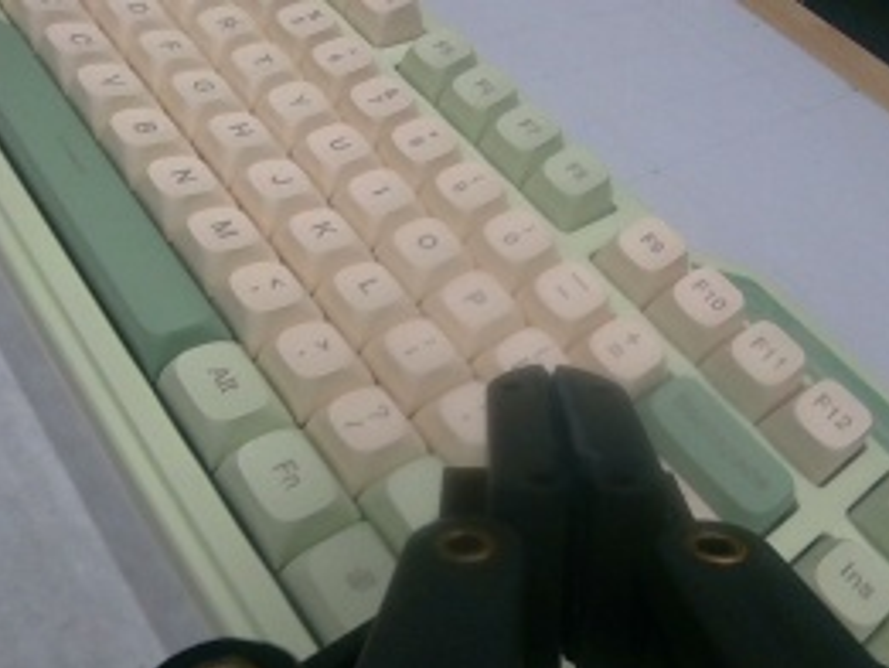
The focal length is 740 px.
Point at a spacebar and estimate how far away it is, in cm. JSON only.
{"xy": [148, 291], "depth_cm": 14.7}
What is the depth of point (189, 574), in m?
0.129
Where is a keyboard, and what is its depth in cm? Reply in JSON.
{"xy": [308, 230], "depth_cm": 16.4}
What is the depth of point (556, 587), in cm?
7.9
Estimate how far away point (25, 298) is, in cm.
15.4
